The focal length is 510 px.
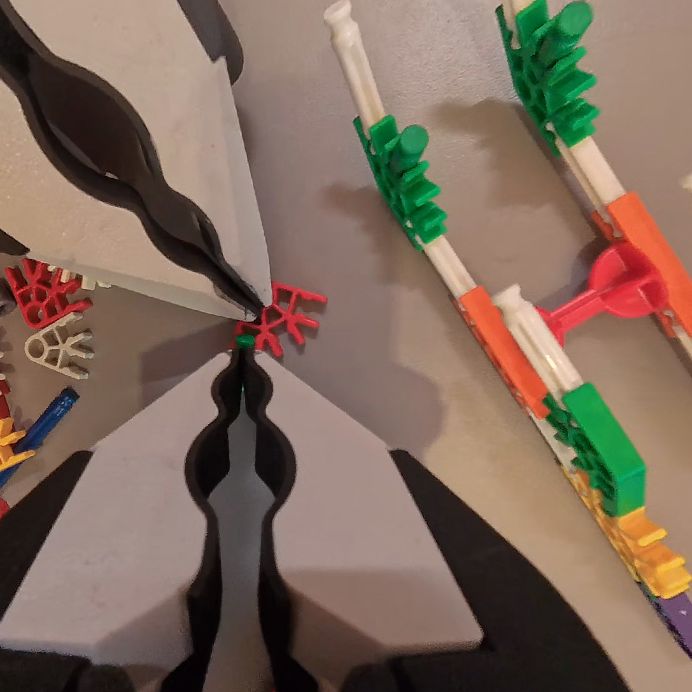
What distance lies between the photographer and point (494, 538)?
8.2 cm

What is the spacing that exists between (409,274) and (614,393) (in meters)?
0.06

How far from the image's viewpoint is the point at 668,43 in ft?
0.51

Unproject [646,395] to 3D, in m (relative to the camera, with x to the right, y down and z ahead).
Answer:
(0.077, 0.015, 0.155)

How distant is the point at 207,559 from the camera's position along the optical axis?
0.224ft

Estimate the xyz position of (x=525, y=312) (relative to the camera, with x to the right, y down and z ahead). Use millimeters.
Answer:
(35, -6, 118)

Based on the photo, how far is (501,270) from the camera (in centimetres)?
15.7

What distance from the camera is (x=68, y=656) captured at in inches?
2.08

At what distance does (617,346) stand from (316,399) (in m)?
0.09

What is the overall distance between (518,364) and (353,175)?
2.78 inches

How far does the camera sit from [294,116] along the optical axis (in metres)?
0.16

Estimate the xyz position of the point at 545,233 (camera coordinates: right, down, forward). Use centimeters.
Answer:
(5.1, -2.8, 15.6)

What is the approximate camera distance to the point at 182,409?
0.10 metres

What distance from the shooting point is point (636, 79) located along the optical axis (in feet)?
0.51

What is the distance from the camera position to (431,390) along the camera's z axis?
0.16m

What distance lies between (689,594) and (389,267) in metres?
0.12
